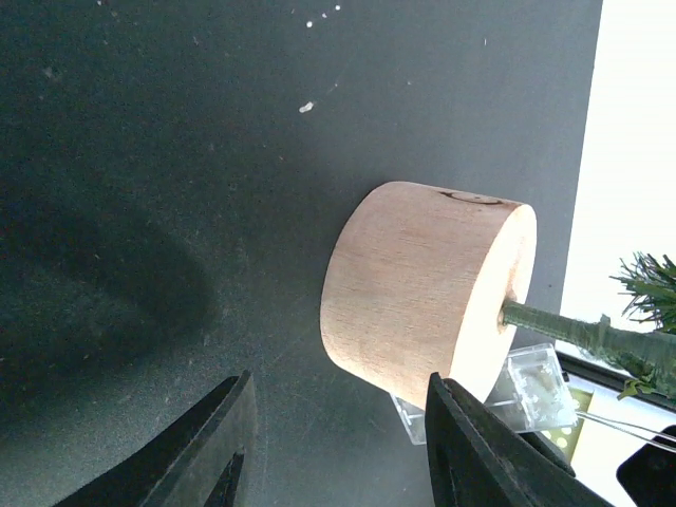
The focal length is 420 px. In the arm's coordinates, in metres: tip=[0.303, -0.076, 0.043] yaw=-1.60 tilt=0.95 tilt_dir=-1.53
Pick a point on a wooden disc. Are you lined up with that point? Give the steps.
Wooden disc: at (428, 259)
Where the gripper would land if lowered vertically: (236, 345)
Error right in the picture ≈ 0.047 m
Error up in the picture ≈ 0.018 m
Picture right, in the arm's axes = (cos(yaw), sin(yaw)) = (cos(-1.60), sin(-1.60)) = (-0.029, -1.000)
Picture up, in the arm's axes = (-sin(yaw), cos(yaw)) = (1.000, -0.029)
Move = error right * picture right + error up * picture up = 0.047 * (-0.029, -1.000) + 0.018 * (1.000, -0.029) = (0.017, -0.048) m
New position = tip + move = (0.303, -0.076) + (0.017, -0.048) = (0.320, -0.124) m
Length of the move = sqrt(0.017^2 + (-0.048)^2) = 0.051 m
Lined up (within 0.02 m)? 0.051 >= 0.02, so no
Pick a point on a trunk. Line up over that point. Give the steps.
Trunk: at (646, 354)
Where the gripper would land if lowered vertically: (236, 345)
Error right in the picture ≈ 0.073 m
Error up in the picture ≈ -0.006 m
Picture right, in the arm's axes = (cos(yaw), sin(yaw)) = (cos(-1.60), sin(-1.60)) = (-0.029, -1.000)
Picture up, in the arm's axes = (-sin(yaw), cos(yaw)) = (1.000, -0.029)
Move = error right * picture right + error up * picture up = 0.073 * (-0.029, -1.000) + (-0.006) * (1.000, -0.029) = (-0.008, -0.073) m
New position = tip + move = (0.303, -0.076) + (-0.008, -0.073) = (0.295, -0.149) m
Length of the move = sqrt((-0.008)^2 + (-0.073)^2) = 0.073 m
Lined up to begin with (within 0.02 m)? 0.073 >= 0.02, so no
